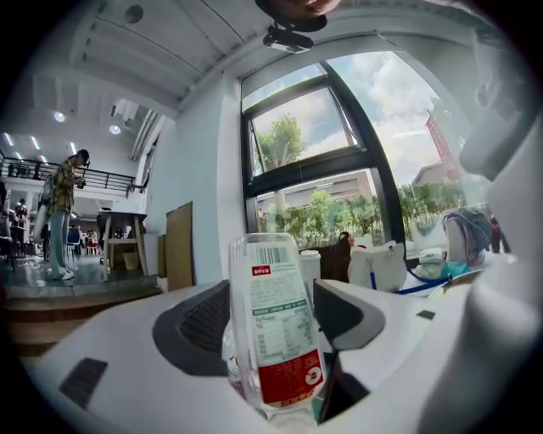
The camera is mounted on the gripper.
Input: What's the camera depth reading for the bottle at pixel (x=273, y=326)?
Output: Measured from the camera, the bottle at pixel (x=273, y=326) is 9.3cm away.
